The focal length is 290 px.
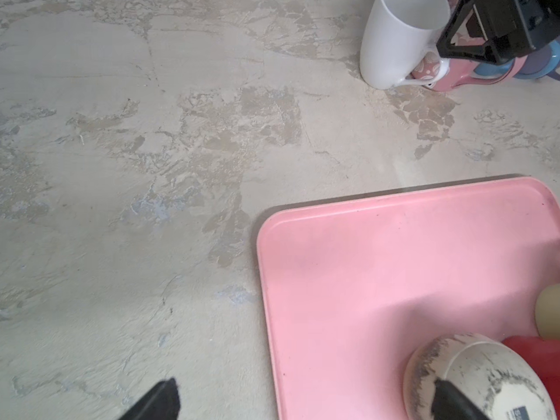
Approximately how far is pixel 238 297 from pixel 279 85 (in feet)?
0.810

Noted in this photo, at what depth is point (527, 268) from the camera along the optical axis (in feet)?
1.053

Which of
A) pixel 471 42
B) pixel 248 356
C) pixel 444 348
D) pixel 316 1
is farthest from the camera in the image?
pixel 316 1

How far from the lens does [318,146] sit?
351mm

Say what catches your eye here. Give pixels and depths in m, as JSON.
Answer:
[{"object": "pink tray", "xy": [378, 265], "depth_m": 0.308}]

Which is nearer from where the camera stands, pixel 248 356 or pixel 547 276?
pixel 248 356

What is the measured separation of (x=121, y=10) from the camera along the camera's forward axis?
0.390m

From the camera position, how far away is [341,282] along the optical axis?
0.984ft

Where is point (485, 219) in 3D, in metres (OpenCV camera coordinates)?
(0.251, 0.011, 0.336)

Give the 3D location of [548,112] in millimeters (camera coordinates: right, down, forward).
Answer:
(406, -138, 404)

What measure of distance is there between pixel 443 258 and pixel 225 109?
0.301 meters

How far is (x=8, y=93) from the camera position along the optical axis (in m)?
0.340

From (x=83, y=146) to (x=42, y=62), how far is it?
0.387 ft

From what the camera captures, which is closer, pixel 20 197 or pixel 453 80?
pixel 20 197

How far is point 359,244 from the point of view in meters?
0.314

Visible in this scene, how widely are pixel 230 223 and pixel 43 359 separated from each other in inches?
7.23

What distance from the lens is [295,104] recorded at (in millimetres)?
367

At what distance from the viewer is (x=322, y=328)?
28.5 centimetres
